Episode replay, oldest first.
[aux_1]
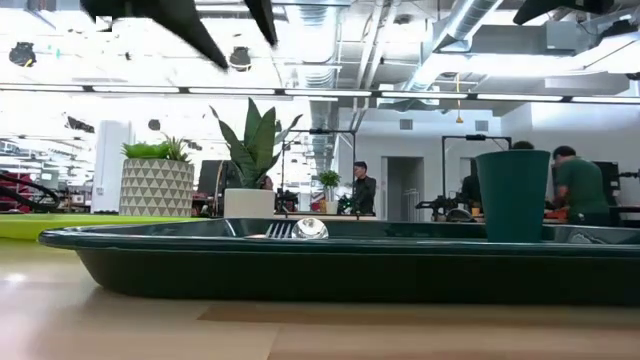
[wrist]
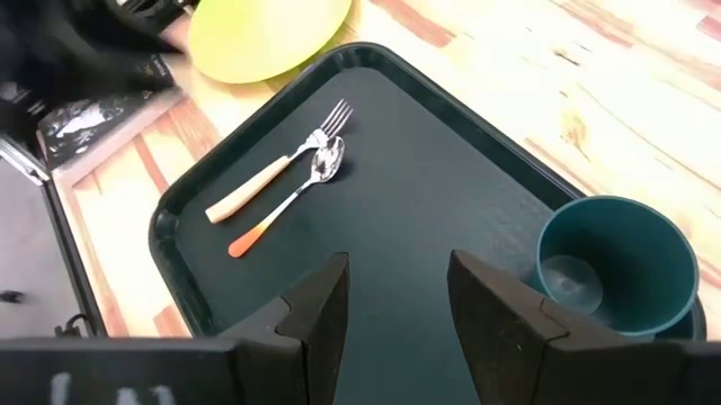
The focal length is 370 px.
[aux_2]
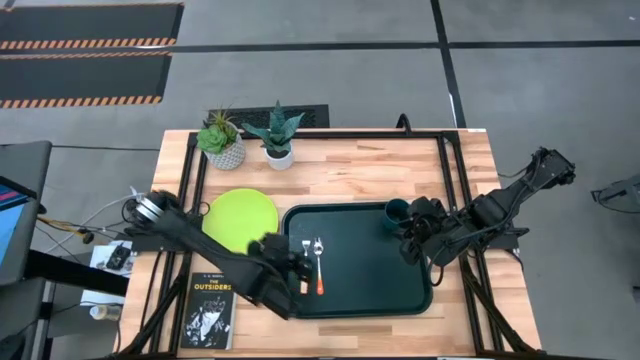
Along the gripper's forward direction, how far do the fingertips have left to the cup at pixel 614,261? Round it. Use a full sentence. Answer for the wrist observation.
The remaining forward travel before the fingers are even with the cup at pixel 614,261 is 15 cm.

